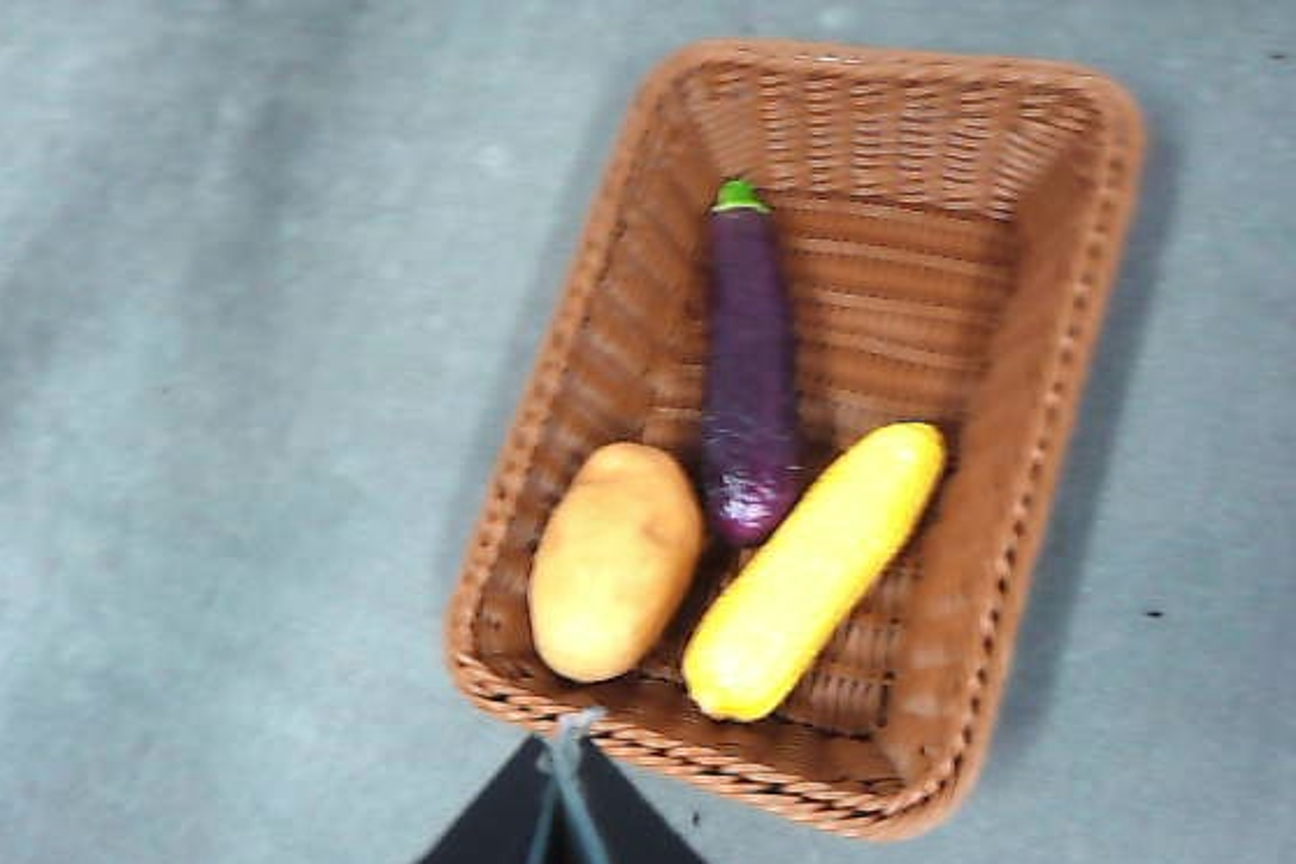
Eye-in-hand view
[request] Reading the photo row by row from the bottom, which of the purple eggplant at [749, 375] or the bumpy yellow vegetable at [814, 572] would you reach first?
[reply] The bumpy yellow vegetable
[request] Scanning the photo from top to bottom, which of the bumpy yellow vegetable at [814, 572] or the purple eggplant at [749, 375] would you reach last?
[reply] The bumpy yellow vegetable
